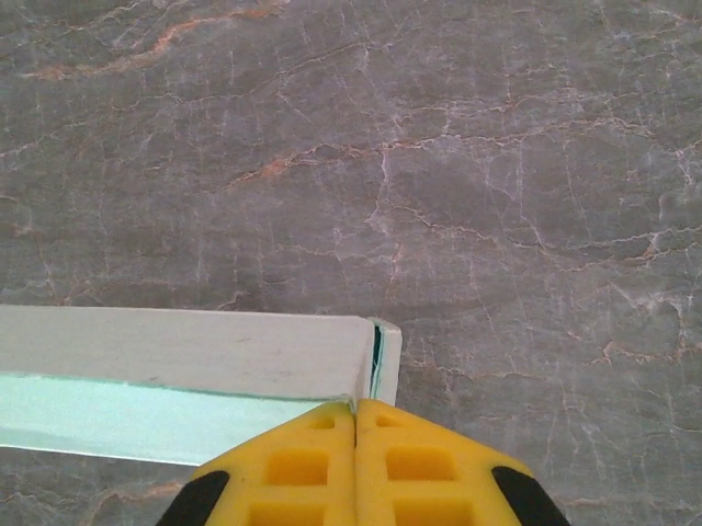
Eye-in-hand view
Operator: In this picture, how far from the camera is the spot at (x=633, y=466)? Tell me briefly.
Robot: The spot at (x=633, y=466) appears at a camera distance of 7.6 in.
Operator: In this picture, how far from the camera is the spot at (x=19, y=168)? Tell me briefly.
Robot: The spot at (x=19, y=168) appears at a camera distance of 10.4 in.
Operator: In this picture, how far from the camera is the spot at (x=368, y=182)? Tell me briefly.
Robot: The spot at (x=368, y=182) appears at a camera distance of 9.0 in.
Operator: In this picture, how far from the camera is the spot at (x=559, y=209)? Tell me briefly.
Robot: The spot at (x=559, y=209) appears at a camera distance of 8.4 in.
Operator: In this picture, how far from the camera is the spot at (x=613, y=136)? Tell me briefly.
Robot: The spot at (x=613, y=136) appears at a camera distance of 8.5 in.
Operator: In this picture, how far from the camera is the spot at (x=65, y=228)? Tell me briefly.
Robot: The spot at (x=65, y=228) appears at a camera distance of 9.9 in.
